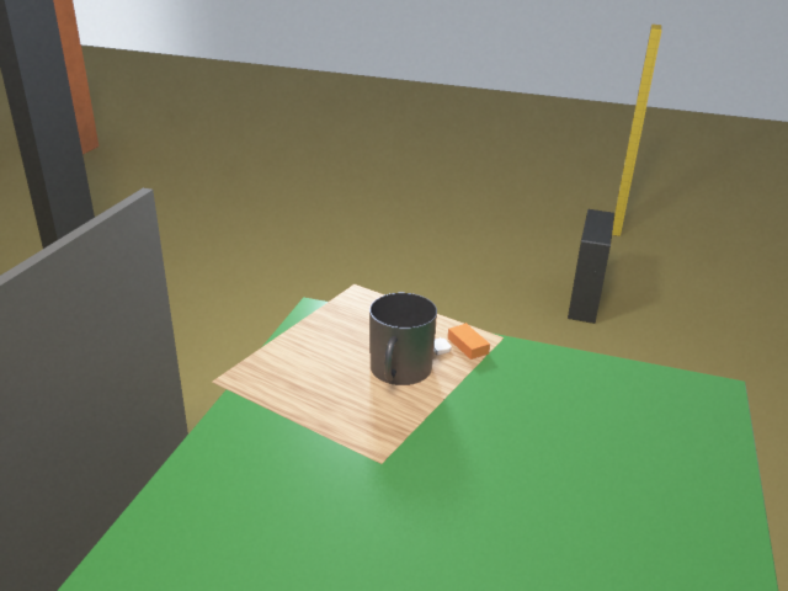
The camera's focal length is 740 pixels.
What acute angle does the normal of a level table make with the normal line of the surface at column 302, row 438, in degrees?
0
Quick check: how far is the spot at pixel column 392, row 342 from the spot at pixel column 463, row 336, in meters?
0.180
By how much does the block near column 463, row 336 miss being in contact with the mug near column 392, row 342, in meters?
0.057
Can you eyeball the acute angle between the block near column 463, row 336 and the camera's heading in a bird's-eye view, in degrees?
30
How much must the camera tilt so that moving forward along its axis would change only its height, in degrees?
60
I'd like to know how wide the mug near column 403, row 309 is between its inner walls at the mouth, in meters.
0.097
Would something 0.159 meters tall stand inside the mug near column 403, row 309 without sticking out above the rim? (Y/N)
N
